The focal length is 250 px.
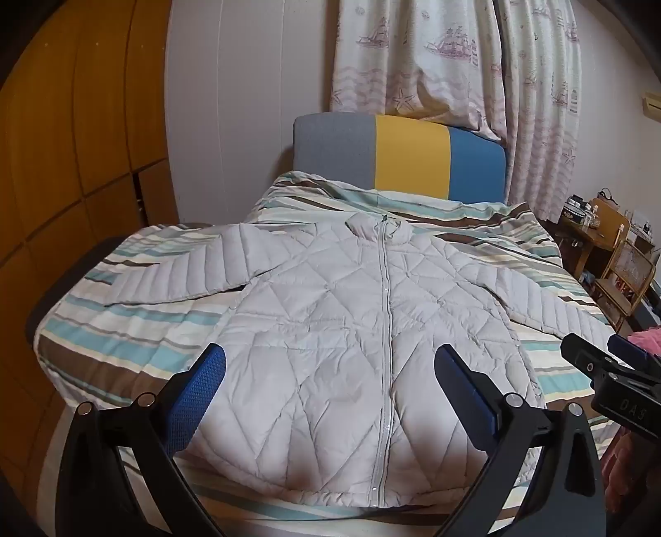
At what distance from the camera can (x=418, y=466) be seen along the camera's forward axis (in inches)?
7.74

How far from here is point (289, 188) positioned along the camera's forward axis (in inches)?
38.70

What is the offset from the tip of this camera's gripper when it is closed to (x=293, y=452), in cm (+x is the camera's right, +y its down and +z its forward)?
(-3.9, 14.0, 8.1)

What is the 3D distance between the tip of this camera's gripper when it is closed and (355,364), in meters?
0.187

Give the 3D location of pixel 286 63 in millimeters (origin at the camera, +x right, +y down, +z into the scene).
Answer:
(-260, -1204, 1052)

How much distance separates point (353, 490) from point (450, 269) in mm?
467

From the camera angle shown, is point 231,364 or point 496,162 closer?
point 231,364

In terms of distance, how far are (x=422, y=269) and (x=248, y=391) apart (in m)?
0.412

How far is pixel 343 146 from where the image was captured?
1.073m

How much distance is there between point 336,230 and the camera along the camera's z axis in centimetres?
60.9

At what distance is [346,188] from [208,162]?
99.8 centimetres

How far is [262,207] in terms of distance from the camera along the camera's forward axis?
0.860m

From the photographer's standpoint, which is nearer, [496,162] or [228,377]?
[228,377]

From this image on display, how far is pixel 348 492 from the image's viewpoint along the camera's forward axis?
7.31 inches

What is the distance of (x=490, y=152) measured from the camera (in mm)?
1071

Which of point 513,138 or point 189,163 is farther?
point 189,163

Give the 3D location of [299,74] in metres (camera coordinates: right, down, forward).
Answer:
(-0.187, -1.130, 1.096)

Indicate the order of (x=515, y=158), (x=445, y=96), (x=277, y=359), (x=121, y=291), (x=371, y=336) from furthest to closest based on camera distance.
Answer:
(x=515, y=158) → (x=445, y=96) → (x=121, y=291) → (x=371, y=336) → (x=277, y=359)

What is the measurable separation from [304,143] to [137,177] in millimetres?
1010

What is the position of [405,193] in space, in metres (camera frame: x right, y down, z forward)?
(0.347, -0.399, 1.138)

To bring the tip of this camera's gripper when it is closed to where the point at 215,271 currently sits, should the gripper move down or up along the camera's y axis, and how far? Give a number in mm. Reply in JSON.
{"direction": "up", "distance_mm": 46}

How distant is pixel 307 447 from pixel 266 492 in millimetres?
71

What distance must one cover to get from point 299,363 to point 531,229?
1.209m

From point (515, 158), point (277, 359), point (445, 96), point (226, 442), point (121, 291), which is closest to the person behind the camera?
point (226, 442)

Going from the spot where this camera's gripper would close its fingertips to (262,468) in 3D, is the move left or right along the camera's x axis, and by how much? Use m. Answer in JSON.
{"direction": "left", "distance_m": 0.070}

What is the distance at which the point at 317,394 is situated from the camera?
0.859 ft

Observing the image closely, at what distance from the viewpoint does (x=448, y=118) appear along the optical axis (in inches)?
41.02
